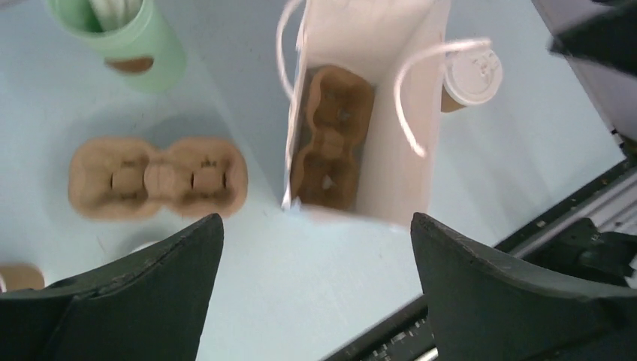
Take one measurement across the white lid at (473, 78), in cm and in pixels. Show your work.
Physical span ≈ 7.8 cm
Edges: (471, 51), (475, 104)
Apparent span = √((475 − 471)² + (104 − 51)²) = 53 px
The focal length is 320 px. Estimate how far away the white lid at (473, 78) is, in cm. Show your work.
Depth = focal length × physical span ÷ apparent span = 320 × 7.8 ÷ 53 = 47.1 cm
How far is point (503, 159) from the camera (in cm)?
56.6
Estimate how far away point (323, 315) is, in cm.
49.9
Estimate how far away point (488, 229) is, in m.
0.55
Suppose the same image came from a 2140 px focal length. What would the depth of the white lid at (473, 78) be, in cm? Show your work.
Depth = focal length × physical span ÷ apparent span = 2140 × 7.8 ÷ 53 = 314.9 cm
